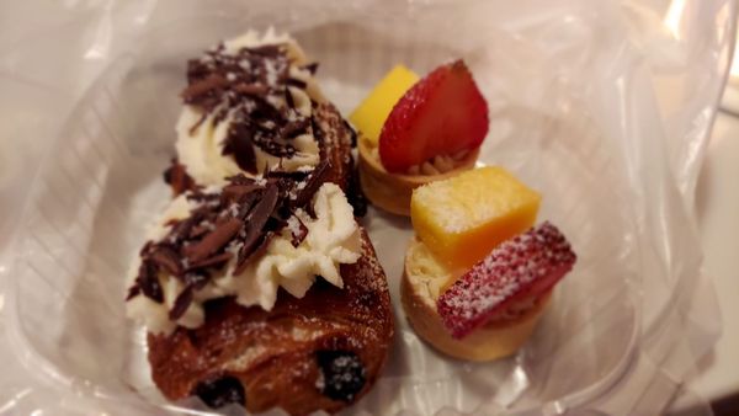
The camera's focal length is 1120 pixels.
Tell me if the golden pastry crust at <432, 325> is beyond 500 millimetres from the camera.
No.
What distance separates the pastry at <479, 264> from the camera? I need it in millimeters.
280
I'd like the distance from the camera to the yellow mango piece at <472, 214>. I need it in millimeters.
285
